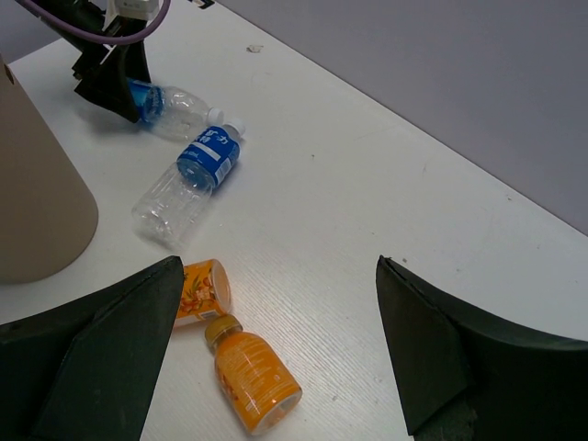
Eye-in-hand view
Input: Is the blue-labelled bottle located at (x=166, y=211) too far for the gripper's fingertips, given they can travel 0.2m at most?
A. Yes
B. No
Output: A. Yes
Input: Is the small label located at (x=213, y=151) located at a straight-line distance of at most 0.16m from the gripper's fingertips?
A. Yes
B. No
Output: B. No
